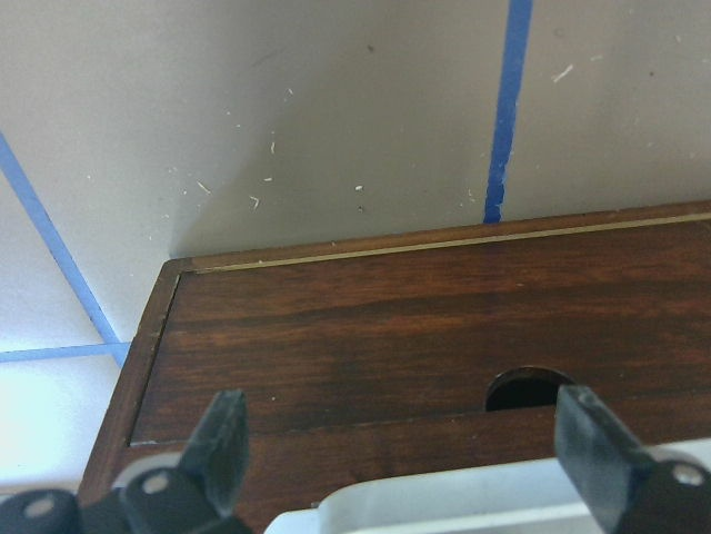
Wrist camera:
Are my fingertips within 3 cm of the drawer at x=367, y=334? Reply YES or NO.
NO
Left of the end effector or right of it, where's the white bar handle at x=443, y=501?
right
